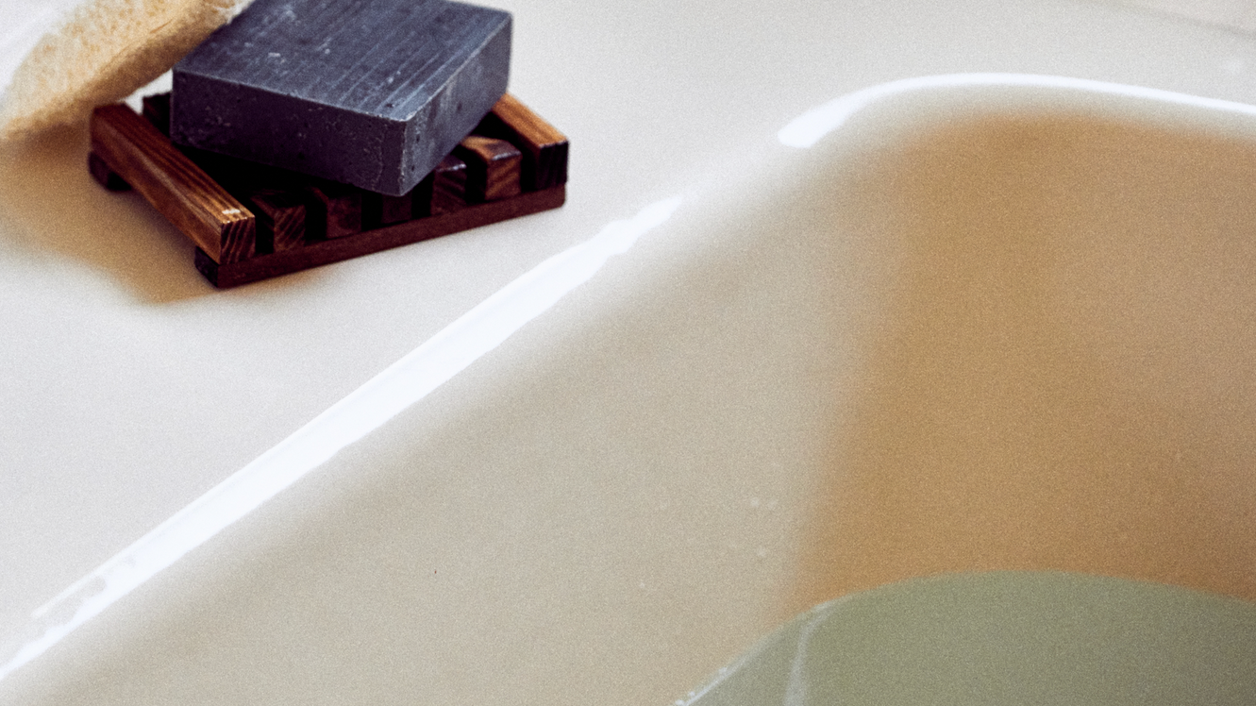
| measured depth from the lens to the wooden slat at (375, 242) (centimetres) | 97.0 |
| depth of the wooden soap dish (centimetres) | 95.8 |
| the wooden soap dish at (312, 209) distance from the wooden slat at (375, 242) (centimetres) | 2.3 |
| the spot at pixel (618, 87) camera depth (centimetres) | 104.4 |
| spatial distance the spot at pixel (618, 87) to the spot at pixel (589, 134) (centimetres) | 2.8 |
